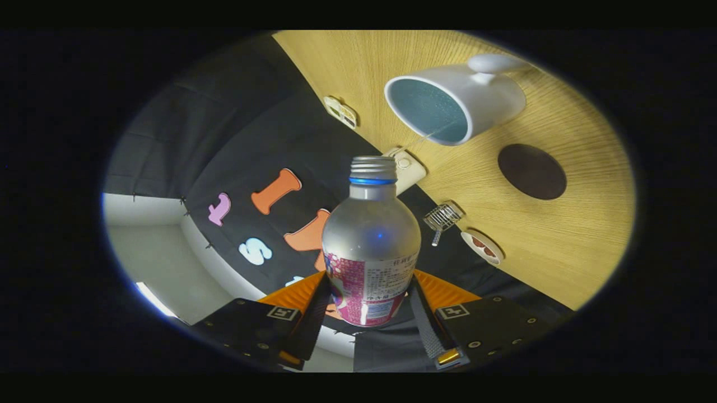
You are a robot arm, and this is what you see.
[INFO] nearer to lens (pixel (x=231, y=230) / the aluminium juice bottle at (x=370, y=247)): the aluminium juice bottle at (x=370, y=247)
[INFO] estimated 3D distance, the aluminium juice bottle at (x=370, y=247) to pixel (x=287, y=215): 80 cm
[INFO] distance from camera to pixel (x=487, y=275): 81 cm
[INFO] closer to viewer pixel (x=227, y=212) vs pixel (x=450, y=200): pixel (x=450, y=200)
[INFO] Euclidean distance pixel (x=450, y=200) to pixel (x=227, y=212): 105 cm
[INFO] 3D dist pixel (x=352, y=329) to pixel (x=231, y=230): 97 cm
